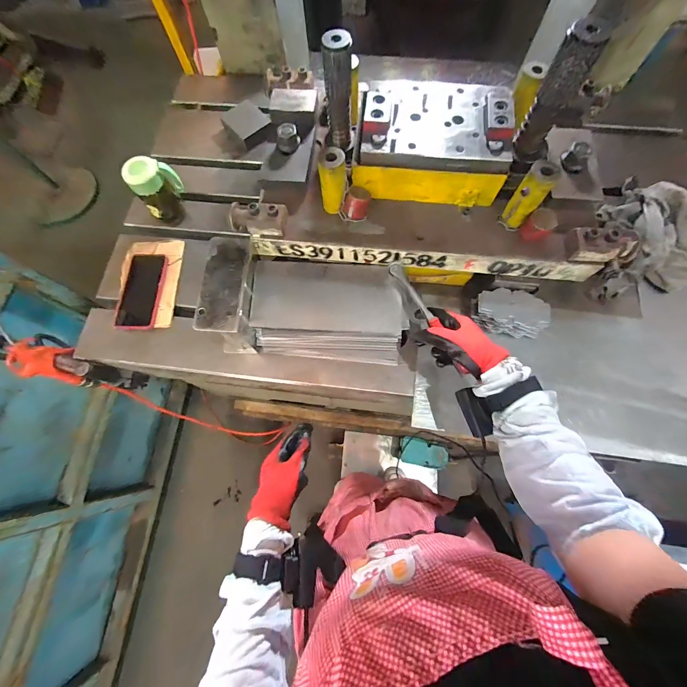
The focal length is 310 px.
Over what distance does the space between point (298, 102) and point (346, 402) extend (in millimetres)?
1033

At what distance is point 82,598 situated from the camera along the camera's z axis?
1061mm

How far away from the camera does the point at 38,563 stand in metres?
0.86

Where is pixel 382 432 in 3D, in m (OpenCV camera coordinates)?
(0.166, 0.380, 1.333)

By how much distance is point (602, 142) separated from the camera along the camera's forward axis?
784mm

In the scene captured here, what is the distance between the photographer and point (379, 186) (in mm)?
521

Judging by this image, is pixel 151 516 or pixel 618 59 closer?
pixel 618 59

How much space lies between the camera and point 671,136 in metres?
0.74

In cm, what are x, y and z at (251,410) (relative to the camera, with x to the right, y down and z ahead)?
(-39.2, 28.9, 134.0)

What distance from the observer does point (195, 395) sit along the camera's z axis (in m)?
1.54

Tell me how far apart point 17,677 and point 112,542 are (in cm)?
37.7

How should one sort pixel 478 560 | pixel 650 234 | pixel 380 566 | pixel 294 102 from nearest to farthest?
pixel 478 560, pixel 380 566, pixel 294 102, pixel 650 234

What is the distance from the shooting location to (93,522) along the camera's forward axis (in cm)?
107.7

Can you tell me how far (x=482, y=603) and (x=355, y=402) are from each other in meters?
1.13

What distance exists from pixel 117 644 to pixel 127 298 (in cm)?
141.5

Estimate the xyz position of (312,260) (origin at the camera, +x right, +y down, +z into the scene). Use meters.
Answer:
(-0.055, -0.149, 0.563)

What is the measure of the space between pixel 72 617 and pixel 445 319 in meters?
1.51

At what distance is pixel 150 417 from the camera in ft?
4.24

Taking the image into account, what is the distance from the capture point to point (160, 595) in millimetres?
1440

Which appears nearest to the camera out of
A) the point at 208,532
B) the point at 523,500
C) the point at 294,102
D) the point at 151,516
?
the point at 523,500

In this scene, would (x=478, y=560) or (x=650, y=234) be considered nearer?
(x=478, y=560)

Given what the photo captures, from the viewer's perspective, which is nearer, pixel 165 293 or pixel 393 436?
pixel 165 293

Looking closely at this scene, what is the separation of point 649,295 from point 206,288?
2.705 ft
